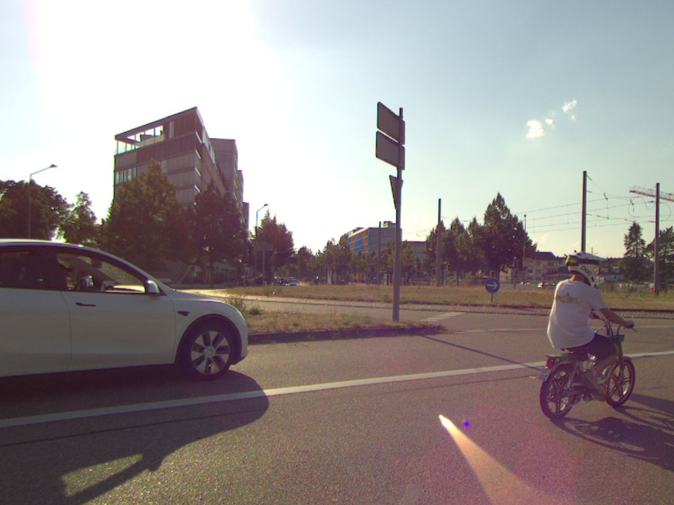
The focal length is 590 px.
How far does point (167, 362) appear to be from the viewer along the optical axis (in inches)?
279

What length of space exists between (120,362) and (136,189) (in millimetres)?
63110

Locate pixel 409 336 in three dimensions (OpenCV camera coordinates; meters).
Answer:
(1.46, 1.63, 11.98)

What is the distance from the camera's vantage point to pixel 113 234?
62.1m

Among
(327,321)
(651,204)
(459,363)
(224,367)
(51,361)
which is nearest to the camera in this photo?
(51,361)

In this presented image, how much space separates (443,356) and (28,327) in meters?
6.04

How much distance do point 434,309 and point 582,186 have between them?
2790 cm

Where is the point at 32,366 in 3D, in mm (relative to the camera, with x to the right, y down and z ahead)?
(-3088, 1117, 6109)

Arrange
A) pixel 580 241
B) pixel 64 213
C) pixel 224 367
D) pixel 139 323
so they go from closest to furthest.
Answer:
1. pixel 139 323
2. pixel 224 367
3. pixel 580 241
4. pixel 64 213

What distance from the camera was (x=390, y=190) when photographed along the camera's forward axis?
1429 centimetres

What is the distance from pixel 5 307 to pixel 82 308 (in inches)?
29.0

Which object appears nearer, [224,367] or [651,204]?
[224,367]

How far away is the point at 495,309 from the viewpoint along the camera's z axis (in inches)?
794

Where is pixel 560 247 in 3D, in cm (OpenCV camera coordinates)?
(221, -4, 581)

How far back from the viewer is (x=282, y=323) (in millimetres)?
11766

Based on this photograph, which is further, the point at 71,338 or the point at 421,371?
the point at 421,371

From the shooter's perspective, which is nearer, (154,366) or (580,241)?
(154,366)

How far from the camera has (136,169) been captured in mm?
64970

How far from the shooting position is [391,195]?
1426 centimetres

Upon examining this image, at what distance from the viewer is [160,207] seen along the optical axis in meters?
65.2

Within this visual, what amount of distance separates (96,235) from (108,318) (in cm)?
5518

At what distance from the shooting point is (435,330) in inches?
514

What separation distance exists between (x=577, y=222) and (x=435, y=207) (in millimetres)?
17859
